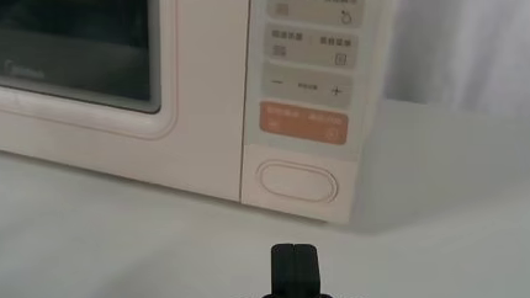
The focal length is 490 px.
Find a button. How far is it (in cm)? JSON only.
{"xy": [300, 179], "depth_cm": 33.9}
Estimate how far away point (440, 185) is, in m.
0.427
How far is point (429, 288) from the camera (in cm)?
31.6
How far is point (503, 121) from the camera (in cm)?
55.6
